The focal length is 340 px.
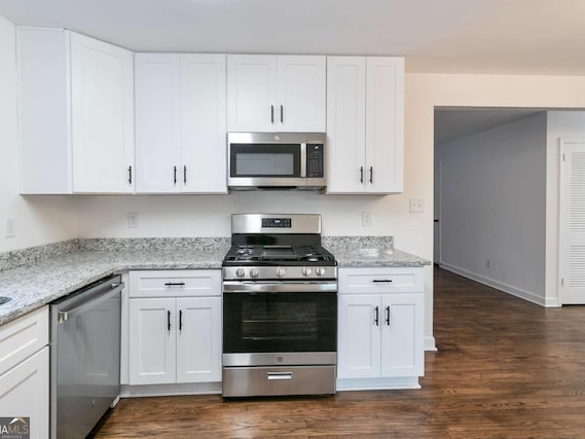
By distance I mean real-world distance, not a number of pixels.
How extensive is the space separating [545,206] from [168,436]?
473 centimetres

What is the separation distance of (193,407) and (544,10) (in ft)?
10.5

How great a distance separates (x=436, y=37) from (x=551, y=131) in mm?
2976

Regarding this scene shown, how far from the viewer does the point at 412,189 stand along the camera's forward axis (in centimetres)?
295

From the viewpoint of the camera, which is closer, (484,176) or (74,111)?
(74,111)

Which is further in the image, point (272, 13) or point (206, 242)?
point (206, 242)

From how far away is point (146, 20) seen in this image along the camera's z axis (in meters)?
2.07

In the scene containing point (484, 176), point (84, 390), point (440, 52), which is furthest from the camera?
point (484, 176)

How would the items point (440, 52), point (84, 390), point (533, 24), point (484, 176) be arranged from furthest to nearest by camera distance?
point (484, 176)
point (440, 52)
point (533, 24)
point (84, 390)

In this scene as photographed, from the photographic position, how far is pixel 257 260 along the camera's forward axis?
7.30 ft

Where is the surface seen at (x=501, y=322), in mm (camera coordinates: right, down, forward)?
(2270, 1118, 3697)

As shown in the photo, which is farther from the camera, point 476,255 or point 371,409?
point 476,255

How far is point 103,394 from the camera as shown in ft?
6.47

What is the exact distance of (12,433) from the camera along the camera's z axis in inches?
51.4

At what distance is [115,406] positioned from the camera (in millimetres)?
2178

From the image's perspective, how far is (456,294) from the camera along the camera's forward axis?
4856 mm

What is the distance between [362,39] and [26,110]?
7.29ft

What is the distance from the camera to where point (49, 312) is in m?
1.53

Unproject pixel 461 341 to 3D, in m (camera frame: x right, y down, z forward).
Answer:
(1.57, 1.14, 3.18)

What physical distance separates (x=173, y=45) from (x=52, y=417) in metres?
2.31

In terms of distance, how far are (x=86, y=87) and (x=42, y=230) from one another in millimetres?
1024

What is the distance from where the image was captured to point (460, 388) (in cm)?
239

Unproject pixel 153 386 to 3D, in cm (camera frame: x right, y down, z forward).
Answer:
(-94, 113, 230)
